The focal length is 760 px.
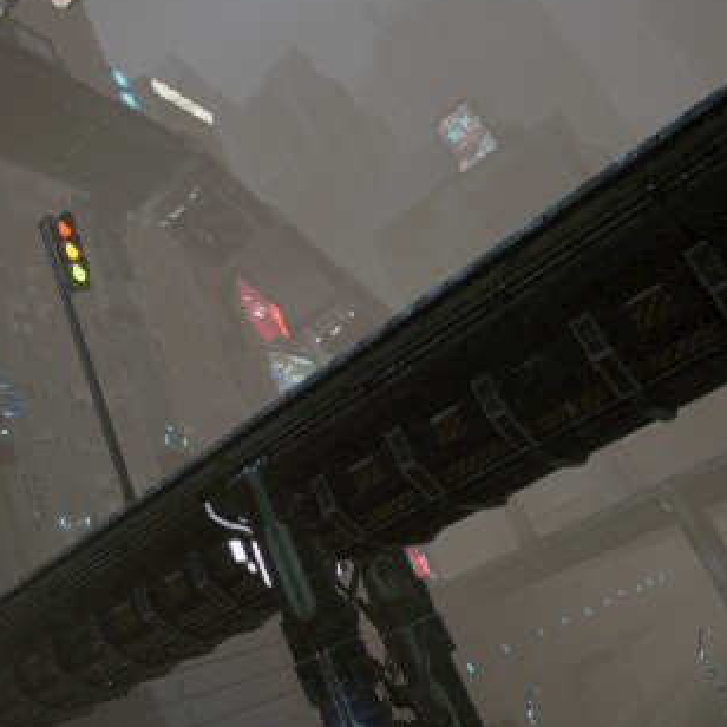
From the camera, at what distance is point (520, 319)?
923cm

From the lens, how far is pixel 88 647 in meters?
12.5

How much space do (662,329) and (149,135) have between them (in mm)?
37472

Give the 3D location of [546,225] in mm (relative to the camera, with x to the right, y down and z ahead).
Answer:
(1948, -1485, 8716)

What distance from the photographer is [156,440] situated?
1459 inches

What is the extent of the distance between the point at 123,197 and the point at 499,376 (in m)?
37.7

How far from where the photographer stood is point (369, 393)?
11.1 metres

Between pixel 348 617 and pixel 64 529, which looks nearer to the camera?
pixel 348 617

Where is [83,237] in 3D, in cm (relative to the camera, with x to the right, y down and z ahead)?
(-1594, -709, 4175)

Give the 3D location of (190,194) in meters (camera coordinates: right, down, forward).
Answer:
(-10.53, -9.97, 44.94)

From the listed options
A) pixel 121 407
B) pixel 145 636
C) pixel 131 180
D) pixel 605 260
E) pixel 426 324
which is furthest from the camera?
pixel 121 407

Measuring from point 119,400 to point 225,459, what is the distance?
38342 mm

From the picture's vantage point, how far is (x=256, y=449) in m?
11.3

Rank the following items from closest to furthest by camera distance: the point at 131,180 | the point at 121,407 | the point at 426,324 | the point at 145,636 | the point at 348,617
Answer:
the point at 426,324
the point at 348,617
the point at 145,636
the point at 131,180
the point at 121,407

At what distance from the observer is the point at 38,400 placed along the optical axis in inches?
1623

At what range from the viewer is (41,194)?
5198 cm

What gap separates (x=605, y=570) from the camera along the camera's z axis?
2782 inches

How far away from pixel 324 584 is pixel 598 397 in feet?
15.0

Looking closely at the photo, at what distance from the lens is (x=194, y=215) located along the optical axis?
4428 cm

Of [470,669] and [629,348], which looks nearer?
[629,348]

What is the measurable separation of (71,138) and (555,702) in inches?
1692

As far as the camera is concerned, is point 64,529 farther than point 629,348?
Yes

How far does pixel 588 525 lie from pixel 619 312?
1425 inches
